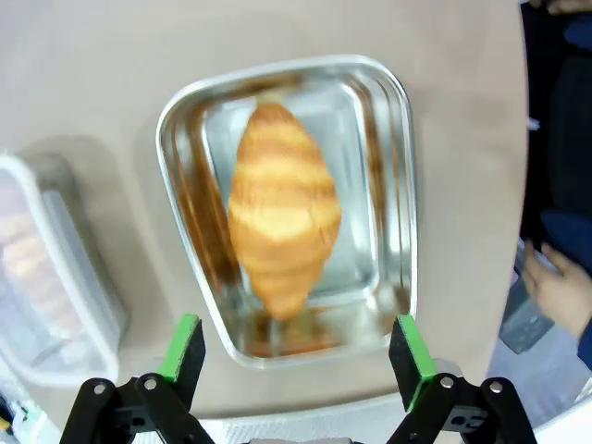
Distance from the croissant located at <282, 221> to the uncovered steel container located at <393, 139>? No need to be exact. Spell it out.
eight centimetres

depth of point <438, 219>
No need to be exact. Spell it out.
twenty-four centimetres

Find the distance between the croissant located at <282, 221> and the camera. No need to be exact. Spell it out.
eighteen centimetres

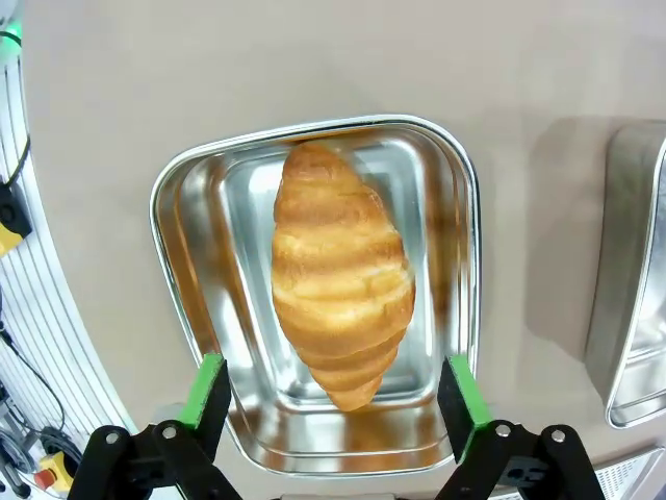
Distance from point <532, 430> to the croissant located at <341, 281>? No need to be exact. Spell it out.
twenty-one centimetres

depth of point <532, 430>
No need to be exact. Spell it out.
twenty-four centimetres

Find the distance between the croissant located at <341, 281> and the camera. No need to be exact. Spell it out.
fifteen centimetres

